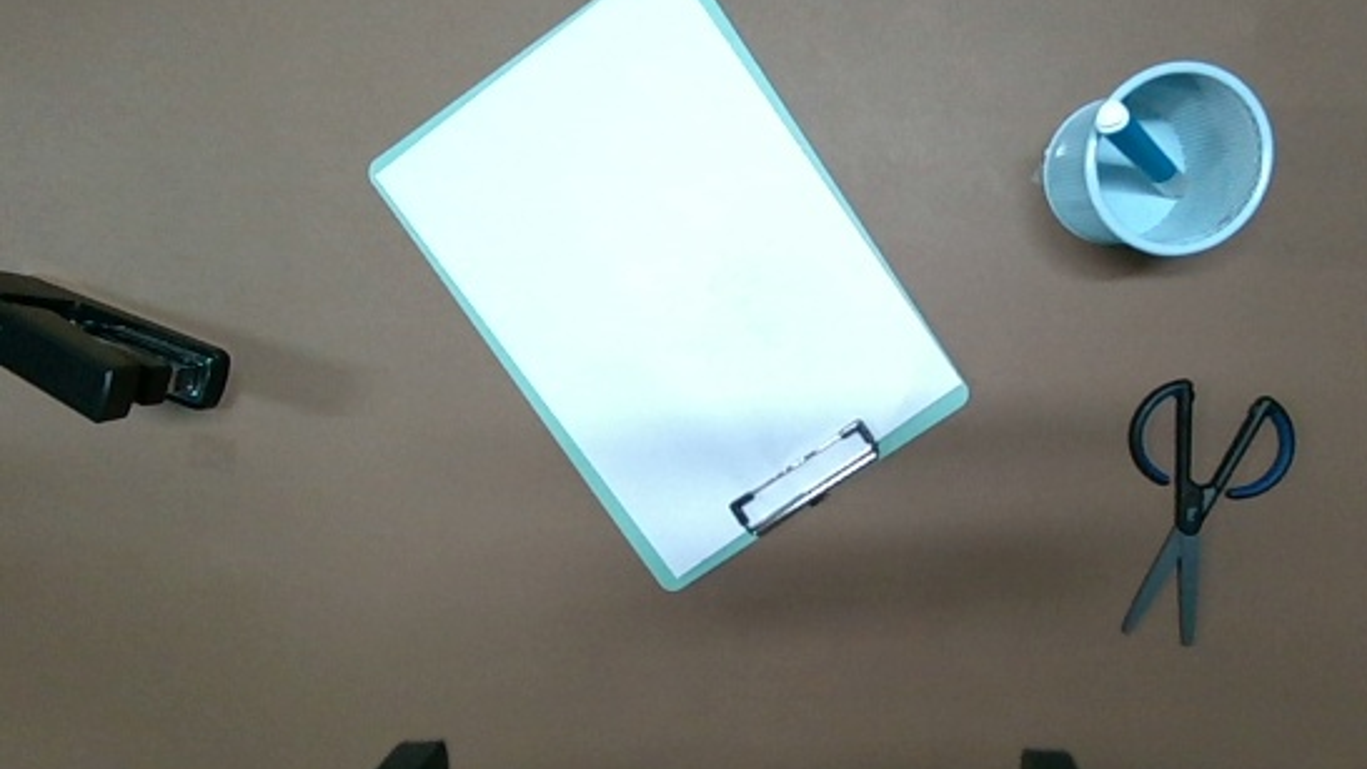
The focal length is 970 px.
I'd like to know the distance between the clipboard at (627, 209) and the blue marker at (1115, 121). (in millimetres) 273 millimetres
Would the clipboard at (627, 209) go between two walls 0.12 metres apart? no
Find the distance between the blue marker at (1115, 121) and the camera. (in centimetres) Somewhere near 44 centimetres.
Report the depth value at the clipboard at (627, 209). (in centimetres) 56 centimetres.
